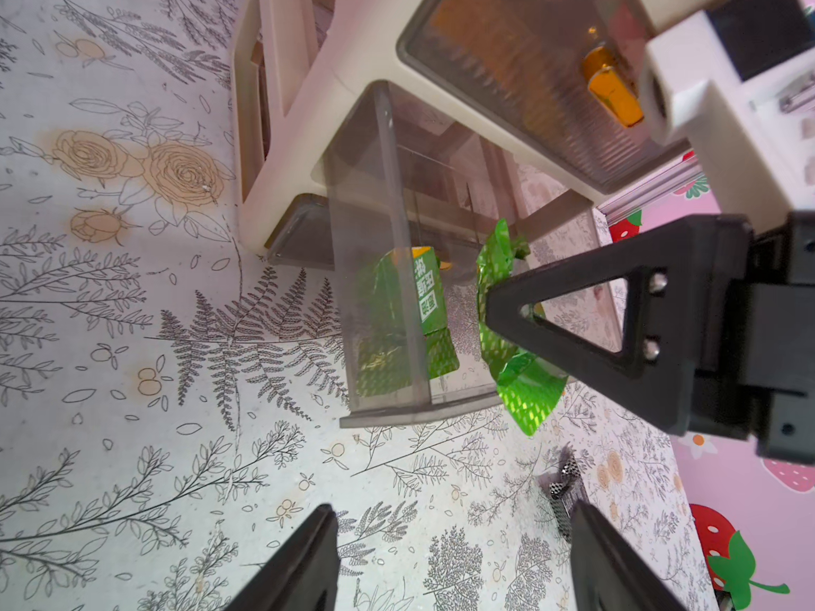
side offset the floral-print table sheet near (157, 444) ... 14.7 centimeters to the left
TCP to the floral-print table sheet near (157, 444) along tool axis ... 6.5 centimeters
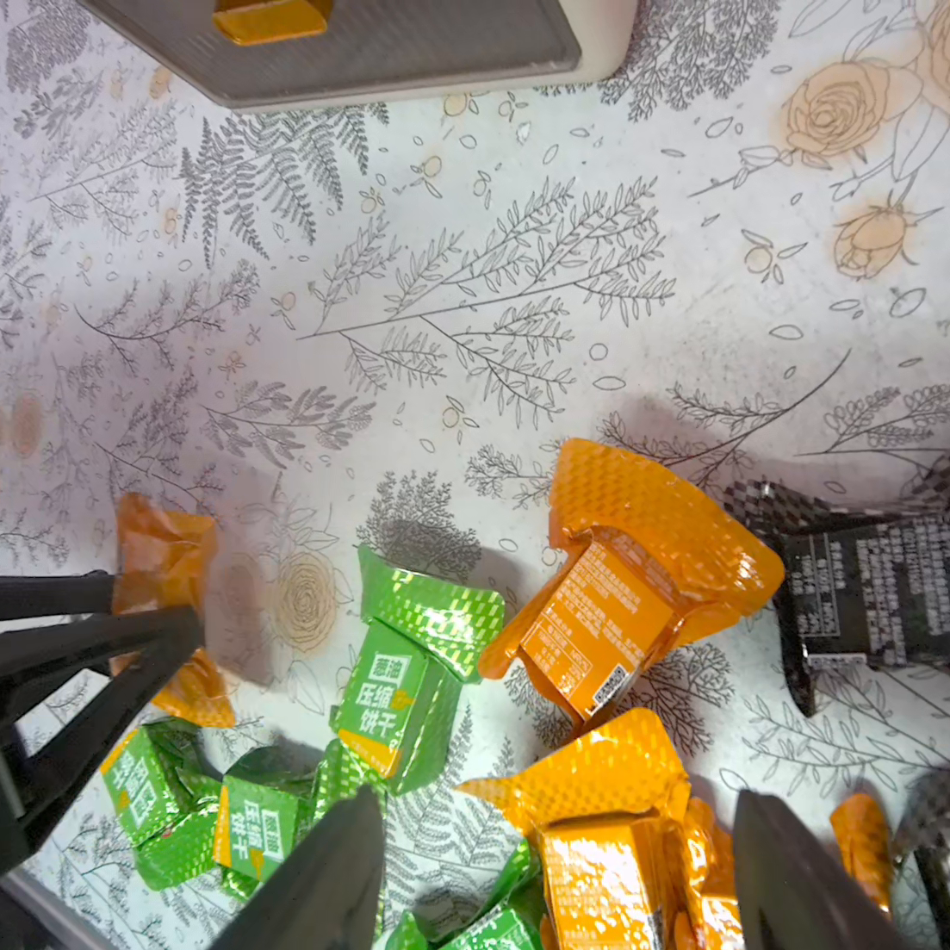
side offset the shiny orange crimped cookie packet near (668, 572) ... 3.2 centimeters to the right
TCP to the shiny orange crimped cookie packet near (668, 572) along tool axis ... 7.9 centimeters
